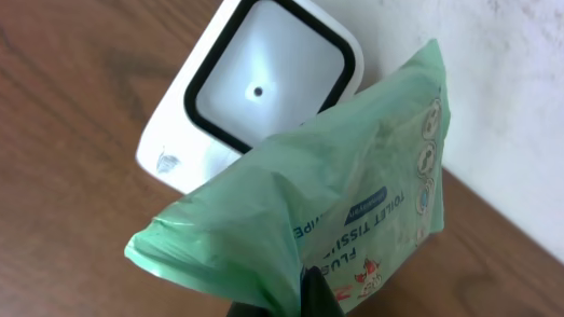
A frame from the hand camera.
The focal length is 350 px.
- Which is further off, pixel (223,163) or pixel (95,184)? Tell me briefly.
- That would be pixel (95,184).
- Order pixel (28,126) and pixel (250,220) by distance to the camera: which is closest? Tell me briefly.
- pixel (250,220)
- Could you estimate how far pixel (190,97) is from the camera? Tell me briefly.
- About 7.1 inches from the camera.
